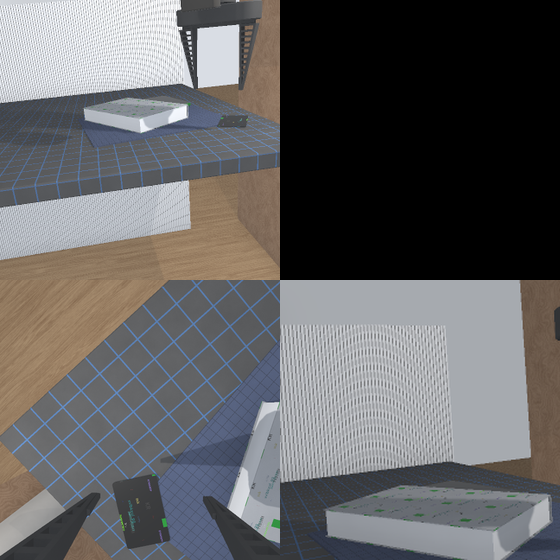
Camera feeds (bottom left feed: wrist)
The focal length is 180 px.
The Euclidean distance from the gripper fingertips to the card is 9.3 cm.
